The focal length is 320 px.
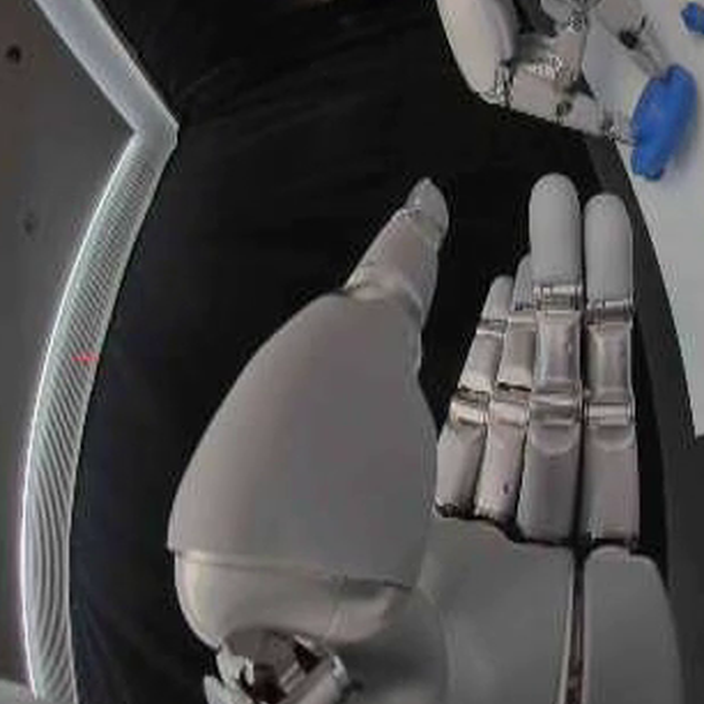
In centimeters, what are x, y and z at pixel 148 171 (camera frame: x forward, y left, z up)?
(117.5, 93.3, 61.8)

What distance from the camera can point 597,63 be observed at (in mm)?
186

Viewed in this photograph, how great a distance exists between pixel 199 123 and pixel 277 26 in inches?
20.43

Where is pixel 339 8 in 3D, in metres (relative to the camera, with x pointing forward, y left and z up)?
(0.907, 0.095, 1.020)

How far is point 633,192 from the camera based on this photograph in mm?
172

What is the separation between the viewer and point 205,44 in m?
1.000

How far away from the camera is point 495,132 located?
0.623 m

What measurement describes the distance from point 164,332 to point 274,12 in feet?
3.303

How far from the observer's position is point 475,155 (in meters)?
0.628

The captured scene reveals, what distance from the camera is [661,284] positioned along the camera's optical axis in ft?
0.492

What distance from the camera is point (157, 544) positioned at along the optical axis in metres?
0.706

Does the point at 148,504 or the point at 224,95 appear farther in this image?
the point at 224,95

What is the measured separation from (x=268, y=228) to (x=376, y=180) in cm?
30.5

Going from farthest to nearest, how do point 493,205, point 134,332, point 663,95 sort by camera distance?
point 134,332
point 493,205
point 663,95

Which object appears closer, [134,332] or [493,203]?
[493,203]

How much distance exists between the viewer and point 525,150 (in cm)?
57.7

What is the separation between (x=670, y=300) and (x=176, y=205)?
135.9 centimetres
